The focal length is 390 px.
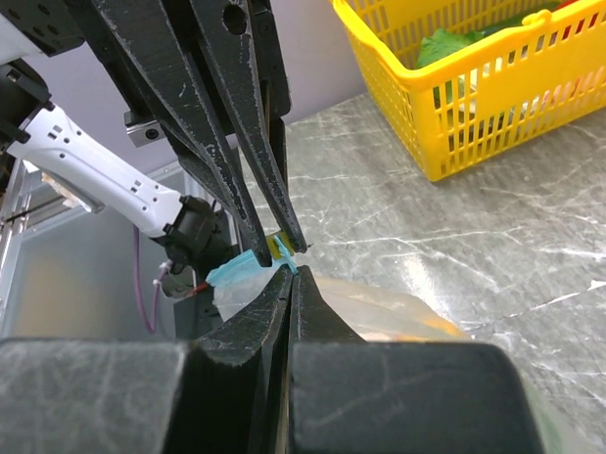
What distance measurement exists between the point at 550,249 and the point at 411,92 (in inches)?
11.13

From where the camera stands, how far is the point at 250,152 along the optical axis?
0.134m

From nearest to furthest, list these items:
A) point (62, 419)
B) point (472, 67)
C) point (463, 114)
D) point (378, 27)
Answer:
point (62, 419) < point (472, 67) < point (463, 114) < point (378, 27)

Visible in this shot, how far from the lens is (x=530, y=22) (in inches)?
15.17

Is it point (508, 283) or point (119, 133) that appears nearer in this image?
point (508, 283)

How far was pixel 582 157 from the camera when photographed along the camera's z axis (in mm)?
554

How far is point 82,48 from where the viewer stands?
622 mm

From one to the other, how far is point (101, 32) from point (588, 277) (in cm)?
55.6

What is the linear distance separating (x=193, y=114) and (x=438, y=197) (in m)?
0.528

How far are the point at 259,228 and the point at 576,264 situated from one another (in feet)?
1.641

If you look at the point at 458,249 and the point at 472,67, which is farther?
the point at 458,249

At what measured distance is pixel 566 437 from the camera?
395mm

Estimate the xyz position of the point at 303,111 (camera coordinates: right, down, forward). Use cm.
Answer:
(0.2, -24.4, 80.8)

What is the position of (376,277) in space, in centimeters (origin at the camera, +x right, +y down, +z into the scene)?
(10.6, 7.3, 55.8)

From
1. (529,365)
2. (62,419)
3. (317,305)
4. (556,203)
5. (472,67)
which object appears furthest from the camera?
(556,203)

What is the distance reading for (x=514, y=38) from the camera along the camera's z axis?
39.3cm

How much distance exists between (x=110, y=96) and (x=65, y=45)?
20.33 inches

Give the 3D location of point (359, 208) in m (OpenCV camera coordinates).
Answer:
(0.093, -0.030, 0.630)

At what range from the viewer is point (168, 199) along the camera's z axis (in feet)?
1.760

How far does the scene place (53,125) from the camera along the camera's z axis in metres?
0.432

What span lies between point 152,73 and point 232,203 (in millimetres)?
49

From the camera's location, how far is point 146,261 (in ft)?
2.340

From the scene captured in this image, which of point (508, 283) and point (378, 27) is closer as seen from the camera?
point (508, 283)
